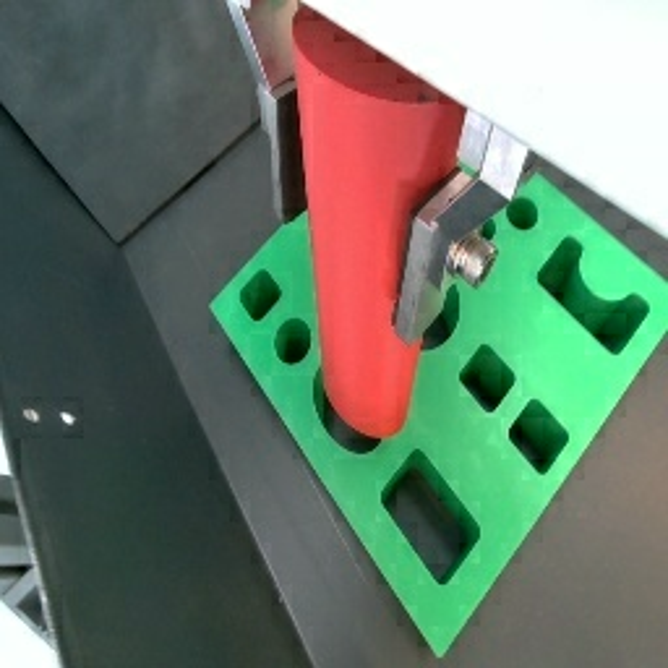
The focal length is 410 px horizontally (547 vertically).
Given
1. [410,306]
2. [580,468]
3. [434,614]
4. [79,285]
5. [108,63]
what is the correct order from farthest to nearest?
1. [108,63]
2. [79,285]
3. [580,468]
4. [434,614]
5. [410,306]

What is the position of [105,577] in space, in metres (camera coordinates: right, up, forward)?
(-0.104, -0.085, 0.190)

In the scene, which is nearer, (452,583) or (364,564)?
(452,583)

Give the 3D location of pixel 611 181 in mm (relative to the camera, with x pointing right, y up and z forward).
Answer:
(46, 19, 64)

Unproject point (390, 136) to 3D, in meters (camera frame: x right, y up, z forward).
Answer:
(0.017, 0.040, 0.107)

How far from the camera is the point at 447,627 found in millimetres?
222

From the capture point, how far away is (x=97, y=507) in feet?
0.687

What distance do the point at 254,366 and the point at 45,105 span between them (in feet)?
0.877

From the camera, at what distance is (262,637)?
25.0 centimetres

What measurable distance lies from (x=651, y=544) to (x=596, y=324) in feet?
0.365

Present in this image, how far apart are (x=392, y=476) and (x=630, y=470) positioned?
16.7 centimetres

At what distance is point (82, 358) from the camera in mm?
264

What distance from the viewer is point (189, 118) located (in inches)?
15.57

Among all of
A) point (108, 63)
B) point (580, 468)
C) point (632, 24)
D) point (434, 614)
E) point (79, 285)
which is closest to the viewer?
point (632, 24)

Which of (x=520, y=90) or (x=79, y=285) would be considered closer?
(x=520, y=90)

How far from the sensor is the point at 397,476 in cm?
26.8

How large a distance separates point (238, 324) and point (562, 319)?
22.0 centimetres

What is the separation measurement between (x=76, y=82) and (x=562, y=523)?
47.1 cm

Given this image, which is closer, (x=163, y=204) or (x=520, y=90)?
(x=520, y=90)

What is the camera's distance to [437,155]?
0.371 feet

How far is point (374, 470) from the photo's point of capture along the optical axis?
0.831 feet

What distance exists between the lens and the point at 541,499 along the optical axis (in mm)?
234

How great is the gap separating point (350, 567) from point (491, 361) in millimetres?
144
